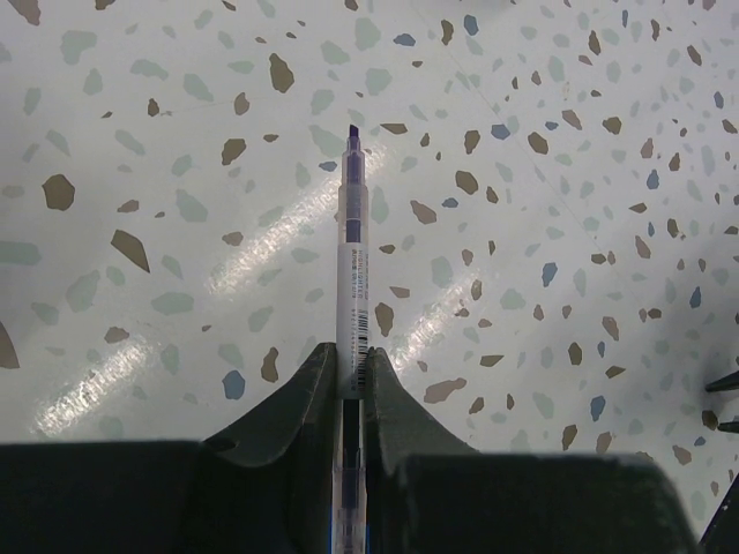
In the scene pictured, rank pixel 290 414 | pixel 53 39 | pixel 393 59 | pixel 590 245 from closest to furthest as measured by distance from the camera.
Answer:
pixel 290 414 < pixel 53 39 < pixel 393 59 < pixel 590 245

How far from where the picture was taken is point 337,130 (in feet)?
0.930

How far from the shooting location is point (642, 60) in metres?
0.377

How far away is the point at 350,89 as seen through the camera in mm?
289

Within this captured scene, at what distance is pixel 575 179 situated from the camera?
13.37 inches

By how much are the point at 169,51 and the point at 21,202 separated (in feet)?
0.376

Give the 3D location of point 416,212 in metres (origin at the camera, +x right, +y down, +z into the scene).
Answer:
(0.026, -0.044, 0.294)

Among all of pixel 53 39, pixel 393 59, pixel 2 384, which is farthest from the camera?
pixel 393 59

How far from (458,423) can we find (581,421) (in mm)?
98

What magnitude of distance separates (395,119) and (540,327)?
0.174 meters

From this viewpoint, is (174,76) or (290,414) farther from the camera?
(174,76)

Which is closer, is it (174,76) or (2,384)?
(2,384)

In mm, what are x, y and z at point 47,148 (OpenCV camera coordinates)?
(-171, -69, 231)

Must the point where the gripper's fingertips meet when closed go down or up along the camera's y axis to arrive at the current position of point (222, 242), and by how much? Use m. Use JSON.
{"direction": "up", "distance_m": 0.046}

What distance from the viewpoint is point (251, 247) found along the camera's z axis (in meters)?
0.259

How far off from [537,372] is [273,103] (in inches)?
9.73

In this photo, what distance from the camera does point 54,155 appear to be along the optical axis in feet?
0.761

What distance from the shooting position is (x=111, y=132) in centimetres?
24.2

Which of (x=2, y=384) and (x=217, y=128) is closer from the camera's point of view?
(x=2, y=384)

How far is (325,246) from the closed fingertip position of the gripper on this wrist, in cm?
13.4

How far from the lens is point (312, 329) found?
0.265 meters

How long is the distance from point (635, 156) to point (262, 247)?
1.004 ft

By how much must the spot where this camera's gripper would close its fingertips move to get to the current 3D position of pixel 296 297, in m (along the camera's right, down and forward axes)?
(-0.039, -0.015, 0.116)

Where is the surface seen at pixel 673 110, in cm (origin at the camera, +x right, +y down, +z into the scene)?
(25.5, -14.7, 38.2)

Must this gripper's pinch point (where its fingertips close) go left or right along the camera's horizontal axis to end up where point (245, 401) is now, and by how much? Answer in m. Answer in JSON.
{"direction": "left", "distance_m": 0.065}

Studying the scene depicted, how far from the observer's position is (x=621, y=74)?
0.368 metres

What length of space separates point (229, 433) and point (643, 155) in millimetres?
399
